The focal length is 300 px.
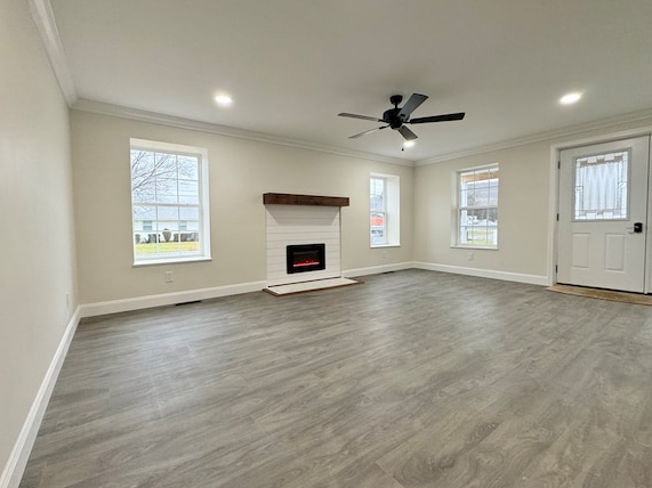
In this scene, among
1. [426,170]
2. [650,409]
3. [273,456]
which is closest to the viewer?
[273,456]

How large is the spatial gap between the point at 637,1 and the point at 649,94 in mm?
2220

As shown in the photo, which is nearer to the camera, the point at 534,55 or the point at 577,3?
the point at 577,3

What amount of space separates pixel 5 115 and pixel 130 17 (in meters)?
1.23

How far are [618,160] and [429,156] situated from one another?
9.64ft

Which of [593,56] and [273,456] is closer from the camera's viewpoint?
[273,456]

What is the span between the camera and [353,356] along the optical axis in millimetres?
2482

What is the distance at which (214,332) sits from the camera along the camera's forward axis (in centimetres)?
305

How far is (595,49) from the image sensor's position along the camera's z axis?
2.54 metres

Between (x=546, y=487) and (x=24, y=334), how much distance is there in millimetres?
2497

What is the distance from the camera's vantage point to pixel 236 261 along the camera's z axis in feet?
15.3

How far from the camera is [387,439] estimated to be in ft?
5.03

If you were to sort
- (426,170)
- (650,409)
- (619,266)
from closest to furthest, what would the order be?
(650,409) → (619,266) → (426,170)

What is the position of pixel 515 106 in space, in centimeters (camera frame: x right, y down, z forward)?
(234, -170, 378)

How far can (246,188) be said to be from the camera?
4708 mm

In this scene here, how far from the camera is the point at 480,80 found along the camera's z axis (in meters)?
3.06

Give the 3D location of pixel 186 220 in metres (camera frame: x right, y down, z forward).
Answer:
(-2.01, -0.34, 4.37)

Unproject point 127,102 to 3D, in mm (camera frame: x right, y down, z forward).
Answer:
(-2331, -1665, 3524)

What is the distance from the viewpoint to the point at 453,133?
4881mm

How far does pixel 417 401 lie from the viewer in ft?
6.12

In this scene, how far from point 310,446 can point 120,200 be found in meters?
3.65

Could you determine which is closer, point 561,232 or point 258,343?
point 258,343

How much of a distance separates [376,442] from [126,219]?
3776 millimetres
